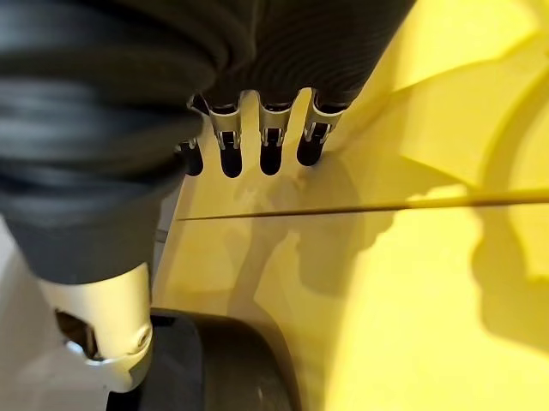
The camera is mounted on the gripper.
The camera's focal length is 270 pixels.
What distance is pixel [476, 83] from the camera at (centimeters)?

Relative to the camera, pixel [476, 83] sits at a depth of 9.7 centimeters.

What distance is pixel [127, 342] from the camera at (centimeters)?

Relative to the camera, pixel [127, 342] sits at a depth of 7.9 centimeters.

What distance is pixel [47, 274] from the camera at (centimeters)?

Relative to the camera, pixel [47, 274] sits at a depth of 6.2 centimeters.

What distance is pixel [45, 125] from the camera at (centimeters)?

Relative to the camera, pixel [45, 125] sits at a depth of 4.5 centimeters.

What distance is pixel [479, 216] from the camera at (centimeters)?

Relative to the camera, pixel [479, 216] sits at a depth of 8.7 centimeters.

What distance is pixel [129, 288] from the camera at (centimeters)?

Relative to the camera, pixel [129, 288] sits at a depth of 7.0 centimeters.

